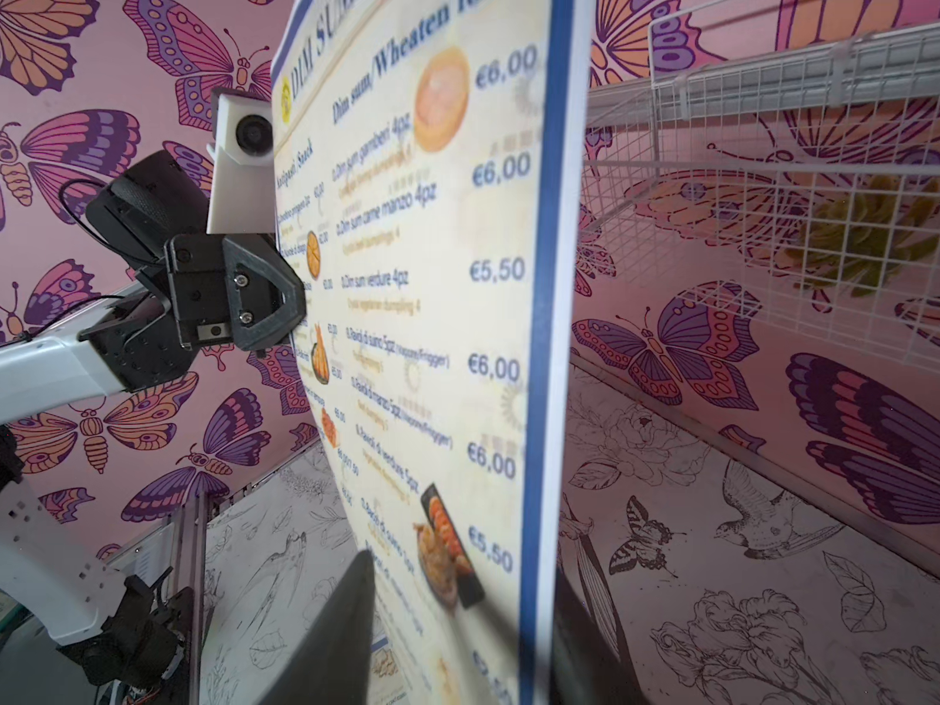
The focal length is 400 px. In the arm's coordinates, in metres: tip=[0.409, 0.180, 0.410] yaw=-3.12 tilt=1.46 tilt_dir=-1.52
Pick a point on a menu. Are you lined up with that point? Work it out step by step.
Menu: pixel (430, 98)
Where the gripper would land if lowered straight down: (452, 571)
Offset right in the image ≈ 0.025 m (measured in the arm's xy plane; from this camera angle, the point appears left of the landing spot)
Offset up in the image ≈ 0.040 m
Image right, in the arm's axes = (cos(yaw), sin(yaw)) = (cos(-3.12), sin(-3.12)) = (-1.000, -0.022)
Image up, in the arm's axes = (-sin(yaw), cos(yaw)) = (0.022, -1.000)
Move = offset right × image right + offset up × image up = 0.025 × (-1.000, -0.022) + 0.040 × (0.022, -1.000) = (-0.024, -0.041) m
New position = tip + move = (0.409, 0.180) + (-0.024, -0.041) = (0.385, 0.139) m
Distance to move = √((-0.024)² + (-0.041)²) = 0.048 m
Lined up (within 0.02 m)? 0.048 ≥ 0.02, so no
